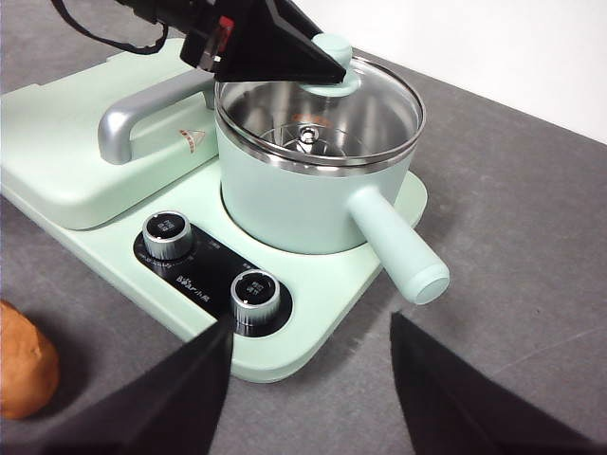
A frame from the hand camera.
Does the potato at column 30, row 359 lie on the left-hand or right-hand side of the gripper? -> left
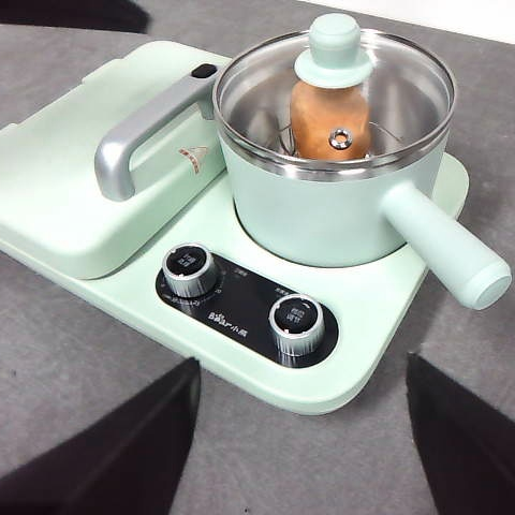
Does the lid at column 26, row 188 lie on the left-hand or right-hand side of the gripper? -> left
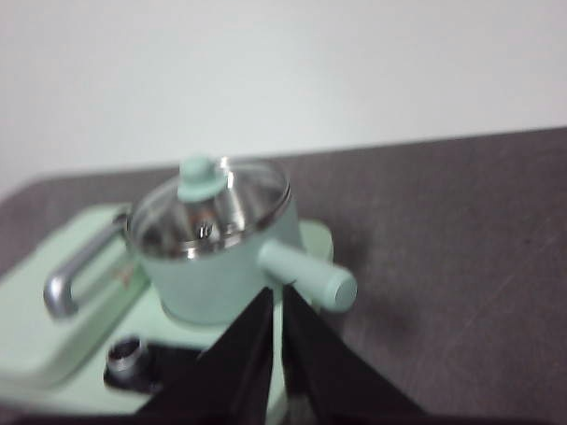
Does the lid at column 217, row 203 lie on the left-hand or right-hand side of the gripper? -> left
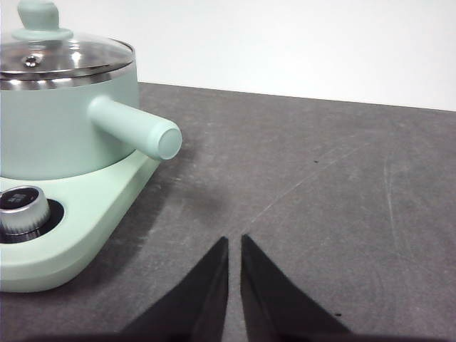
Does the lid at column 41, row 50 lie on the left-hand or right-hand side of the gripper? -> left
